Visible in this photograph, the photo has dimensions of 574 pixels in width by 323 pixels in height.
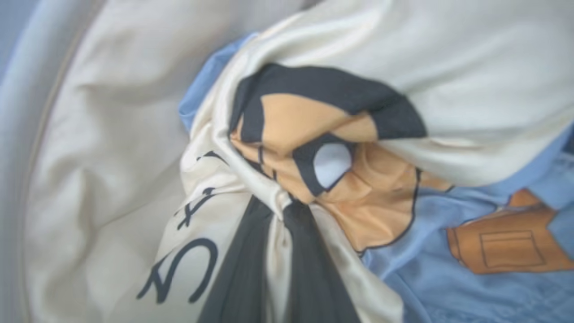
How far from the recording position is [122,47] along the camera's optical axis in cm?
10.3

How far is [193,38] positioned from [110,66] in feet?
0.140

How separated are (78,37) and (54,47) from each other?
0.44 inches

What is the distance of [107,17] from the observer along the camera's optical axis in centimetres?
9.2

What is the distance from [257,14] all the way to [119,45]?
72mm

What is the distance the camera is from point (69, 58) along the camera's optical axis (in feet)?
0.308

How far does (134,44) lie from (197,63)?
32 millimetres

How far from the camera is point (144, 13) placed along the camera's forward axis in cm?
9.8

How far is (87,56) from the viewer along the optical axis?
0.097 metres

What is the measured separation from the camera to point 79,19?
3.45 inches

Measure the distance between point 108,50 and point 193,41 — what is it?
3.9 centimetres

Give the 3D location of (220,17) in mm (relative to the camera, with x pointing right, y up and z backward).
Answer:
(-34, 73, -116)

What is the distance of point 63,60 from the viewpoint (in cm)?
9.3

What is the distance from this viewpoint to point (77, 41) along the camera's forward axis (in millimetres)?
92

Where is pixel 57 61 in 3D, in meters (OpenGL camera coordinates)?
(-0.102, 0.042, -0.092)

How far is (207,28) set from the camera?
11.6 centimetres

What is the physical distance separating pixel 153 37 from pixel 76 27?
30mm

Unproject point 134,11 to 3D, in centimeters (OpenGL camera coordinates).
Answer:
(-6.7, 6.4, -9.5)
